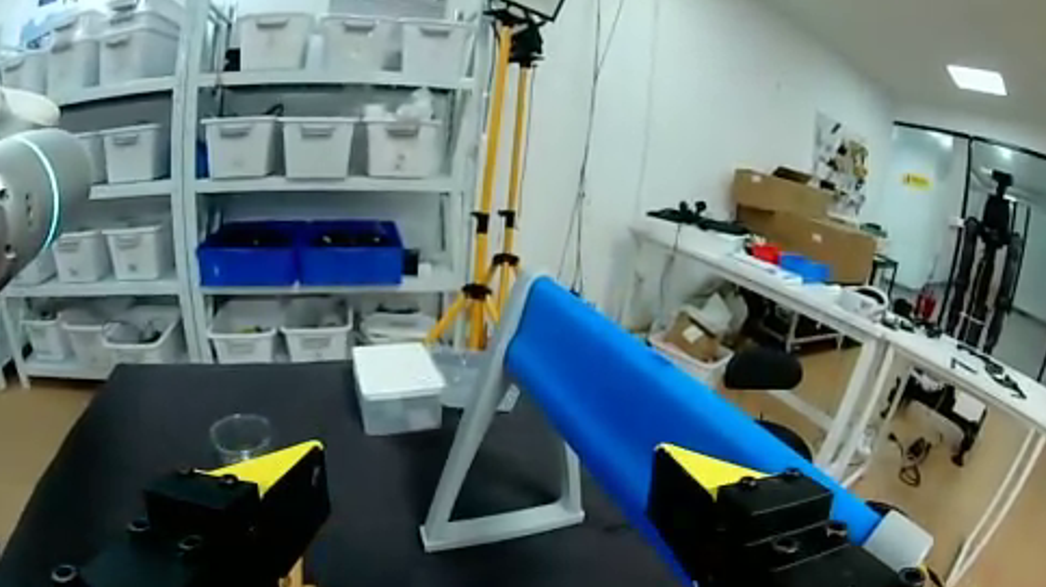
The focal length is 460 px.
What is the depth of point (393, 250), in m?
1.757
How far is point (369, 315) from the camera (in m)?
2.178
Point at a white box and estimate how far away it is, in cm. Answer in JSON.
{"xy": [399, 380], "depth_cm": 55.7}
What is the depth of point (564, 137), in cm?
245.7
